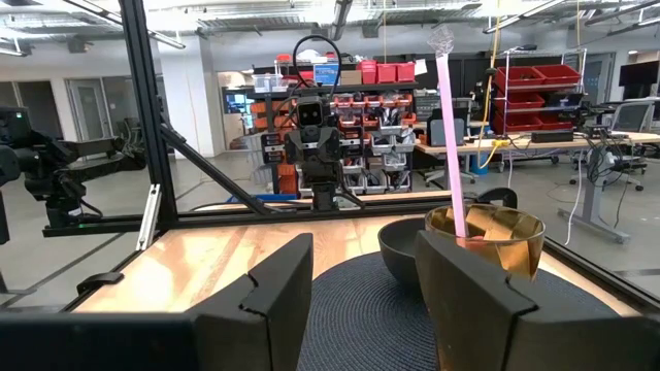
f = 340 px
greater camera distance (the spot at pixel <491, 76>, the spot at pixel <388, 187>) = the spot at pixel <491, 76>
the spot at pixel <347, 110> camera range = 2.3m
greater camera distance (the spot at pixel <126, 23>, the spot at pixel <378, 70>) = the spot at pixel <378, 70>
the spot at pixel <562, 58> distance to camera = 4.8m
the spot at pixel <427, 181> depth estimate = 3.7m
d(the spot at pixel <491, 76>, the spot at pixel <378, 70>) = 2.6m
